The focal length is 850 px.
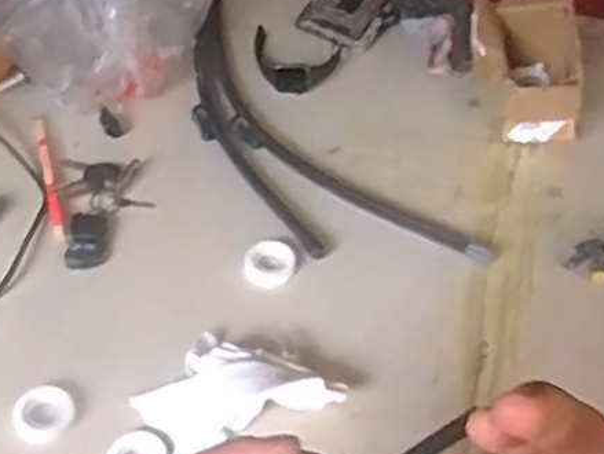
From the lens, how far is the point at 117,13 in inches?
35.05

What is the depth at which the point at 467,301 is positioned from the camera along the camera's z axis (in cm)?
78.0

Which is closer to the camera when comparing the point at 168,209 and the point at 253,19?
the point at 168,209

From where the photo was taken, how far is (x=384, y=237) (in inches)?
32.75

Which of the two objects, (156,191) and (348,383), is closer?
(348,383)

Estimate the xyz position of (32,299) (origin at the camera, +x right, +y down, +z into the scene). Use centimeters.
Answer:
(-24.9, 6.7, 77.2)

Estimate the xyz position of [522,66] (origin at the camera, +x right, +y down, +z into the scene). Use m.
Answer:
(0.247, -0.180, 0.971)

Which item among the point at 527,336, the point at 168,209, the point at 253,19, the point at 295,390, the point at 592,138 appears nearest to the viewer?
the point at 295,390

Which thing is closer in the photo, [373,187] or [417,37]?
[373,187]

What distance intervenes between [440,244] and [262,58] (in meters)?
0.330

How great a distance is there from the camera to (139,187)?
0.870 meters

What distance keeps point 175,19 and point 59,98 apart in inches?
6.35

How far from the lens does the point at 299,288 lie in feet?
2.595

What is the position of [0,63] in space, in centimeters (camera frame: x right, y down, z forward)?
(-32.8, -17.7, 92.2)

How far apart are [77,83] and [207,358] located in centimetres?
35.9

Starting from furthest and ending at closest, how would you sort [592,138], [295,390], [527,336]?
[592,138]
[527,336]
[295,390]

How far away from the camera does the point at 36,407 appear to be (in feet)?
2.284

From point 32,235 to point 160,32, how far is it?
283 mm

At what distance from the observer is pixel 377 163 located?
0.920 meters

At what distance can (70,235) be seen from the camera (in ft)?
2.685

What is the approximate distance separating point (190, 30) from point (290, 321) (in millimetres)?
385

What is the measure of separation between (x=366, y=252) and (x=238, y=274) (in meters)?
0.125

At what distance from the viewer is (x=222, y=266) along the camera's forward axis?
801 mm
